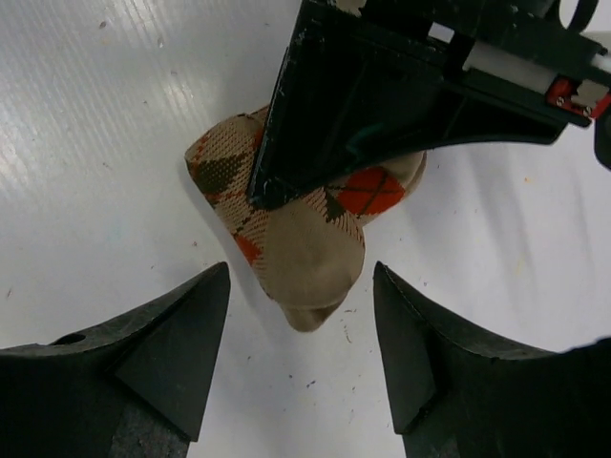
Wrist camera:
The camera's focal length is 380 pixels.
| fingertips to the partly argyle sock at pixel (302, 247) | 1.9 cm |
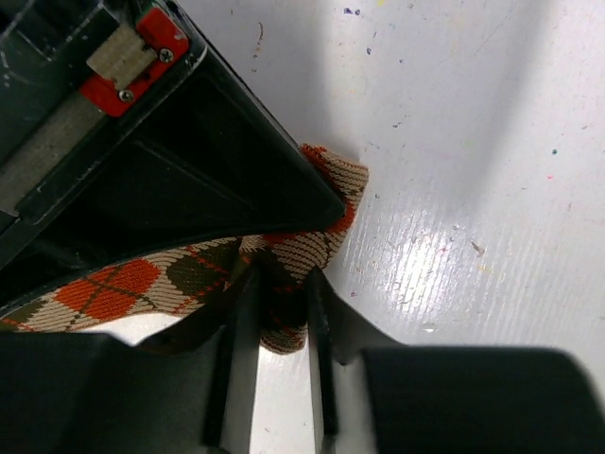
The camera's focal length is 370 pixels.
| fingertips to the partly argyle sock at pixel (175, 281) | 5.1 cm |
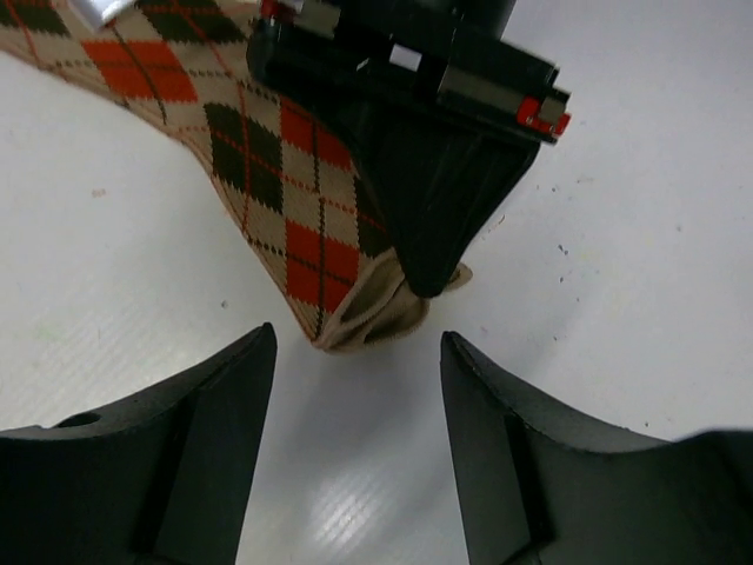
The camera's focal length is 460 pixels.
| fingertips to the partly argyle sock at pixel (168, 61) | 16.7 cm |
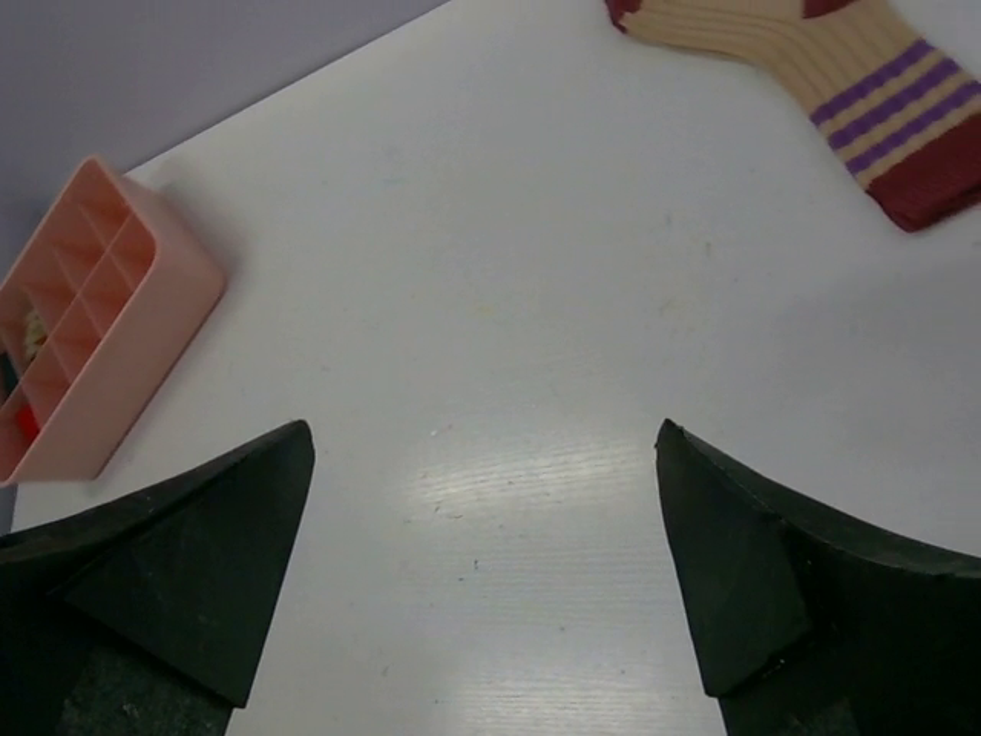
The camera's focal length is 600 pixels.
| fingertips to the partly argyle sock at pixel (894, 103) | 35.8 cm |
